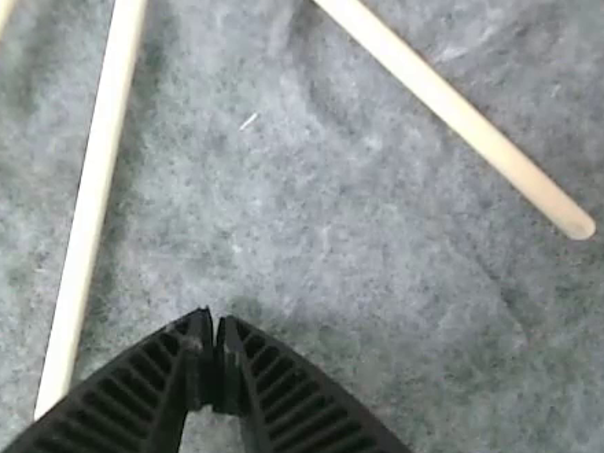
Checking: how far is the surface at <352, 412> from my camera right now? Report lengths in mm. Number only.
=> 97
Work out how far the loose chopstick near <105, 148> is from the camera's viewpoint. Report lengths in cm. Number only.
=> 11.9
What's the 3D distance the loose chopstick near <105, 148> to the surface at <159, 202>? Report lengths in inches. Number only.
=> 0.6
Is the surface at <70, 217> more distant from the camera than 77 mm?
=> Yes
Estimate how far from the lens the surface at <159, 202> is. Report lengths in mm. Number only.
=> 125
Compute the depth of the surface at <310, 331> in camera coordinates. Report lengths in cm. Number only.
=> 13.1
